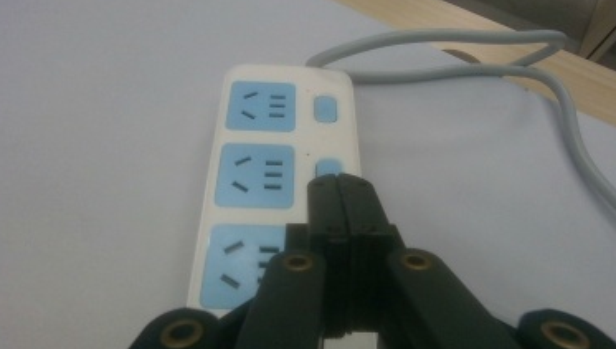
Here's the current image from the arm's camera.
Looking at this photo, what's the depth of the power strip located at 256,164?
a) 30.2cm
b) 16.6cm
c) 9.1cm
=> b) 16.6cm
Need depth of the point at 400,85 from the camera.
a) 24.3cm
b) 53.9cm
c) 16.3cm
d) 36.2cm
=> a) 24.3cm
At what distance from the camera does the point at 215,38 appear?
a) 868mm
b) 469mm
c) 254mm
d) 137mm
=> c) 254mm
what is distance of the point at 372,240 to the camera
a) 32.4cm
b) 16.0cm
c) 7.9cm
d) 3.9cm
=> c) 7.9cm
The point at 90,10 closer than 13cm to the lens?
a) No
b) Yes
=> a) No
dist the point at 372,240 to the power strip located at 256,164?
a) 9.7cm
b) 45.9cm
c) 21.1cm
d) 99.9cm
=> a) 9.7cm
